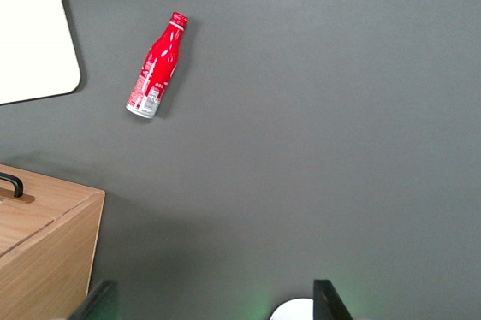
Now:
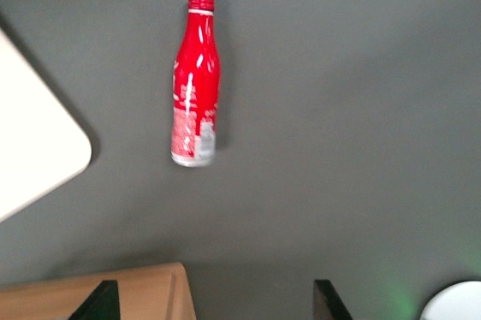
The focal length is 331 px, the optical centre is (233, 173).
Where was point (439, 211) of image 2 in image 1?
[299, 229]
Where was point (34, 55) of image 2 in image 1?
[72, 12]
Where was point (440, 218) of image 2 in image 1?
[299, 235]
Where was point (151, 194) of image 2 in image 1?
[104, 129]
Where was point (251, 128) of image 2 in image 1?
[185, 112]
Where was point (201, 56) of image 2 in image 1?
[166, 50]
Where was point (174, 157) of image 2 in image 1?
[127, 105]
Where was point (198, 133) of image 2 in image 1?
[146, 94]
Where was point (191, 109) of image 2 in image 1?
[148, 78]
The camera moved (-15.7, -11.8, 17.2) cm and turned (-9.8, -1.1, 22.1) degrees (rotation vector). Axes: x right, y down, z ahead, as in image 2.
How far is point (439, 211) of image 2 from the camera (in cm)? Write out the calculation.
Same point in image 1: (299, 229)
Lens distortion: small
With the camera's turn undone = (299, 229) rotated by (9.8, 1.1, -22.1) degrees = (310, 143)
Parallax in x = 310 - 439 = -129 px
Pixels from centre = 310 - 233 = 77 px
Depth = (focal length · move right - pixels from centre · move ahead) / parallax = (331 · (-15.7) - 77 · 17.2) / (-129) = (-5196.7 - 1324.4) / (-129) = -6521.1 / (-129) = 50.6 cm
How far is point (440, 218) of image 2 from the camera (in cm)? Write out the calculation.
Same point in image 1: (299, 235)
Lens distortion: small
With the camera's turn undone = (299, 235) rotated by (9.8, 1.1, -22.1) degrees = (312, 149)
Parallax in x = 312 - 440 = -128 px
Pixels from centre = 312 - 233 = 79 px
Depth = (focal length · move right - pixels from centre · move ahead) / parallax = (331 · (-15.7) - 79 · 17.2) / (-128) = (-5196.7 - 1358.8) / (-128) = -6555.5 / (-128) = 51.2 cm
